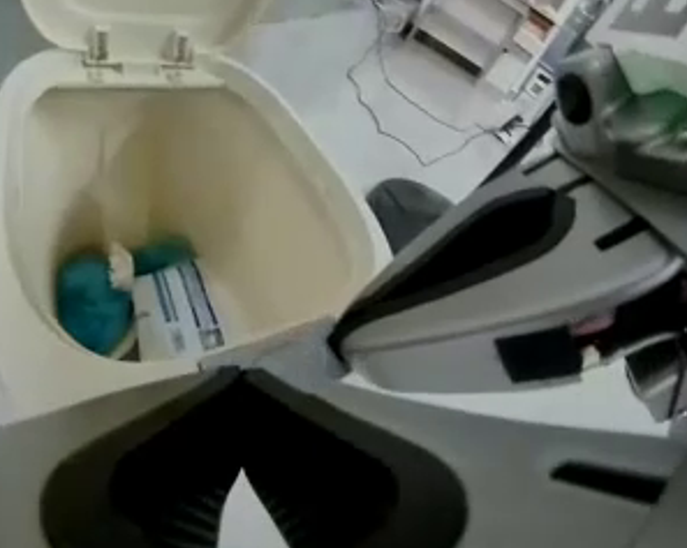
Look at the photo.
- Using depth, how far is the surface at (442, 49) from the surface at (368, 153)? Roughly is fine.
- Around 91 inches
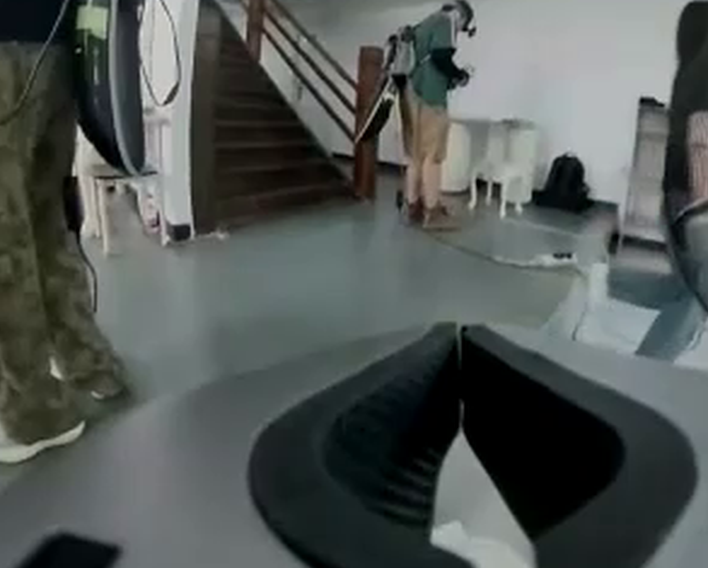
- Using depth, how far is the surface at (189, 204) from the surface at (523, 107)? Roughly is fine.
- Around 116 inches
